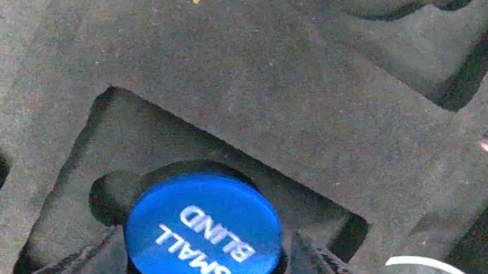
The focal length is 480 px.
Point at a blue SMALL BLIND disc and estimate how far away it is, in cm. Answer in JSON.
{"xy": [202, 233], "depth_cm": 14.3}
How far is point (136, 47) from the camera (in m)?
0.119
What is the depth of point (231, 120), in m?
0.130
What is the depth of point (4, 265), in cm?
13.6
